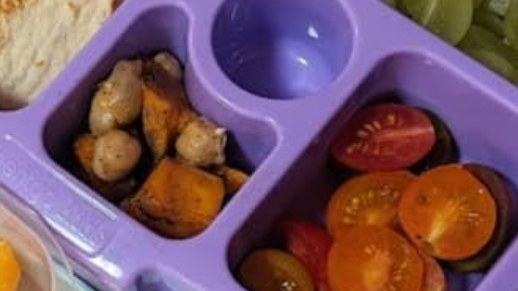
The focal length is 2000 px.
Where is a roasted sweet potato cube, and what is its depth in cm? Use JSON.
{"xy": [162, 107], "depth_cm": 58.4}
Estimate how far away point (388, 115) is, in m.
0.59
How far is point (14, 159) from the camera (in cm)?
56.8
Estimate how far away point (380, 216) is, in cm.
58.5
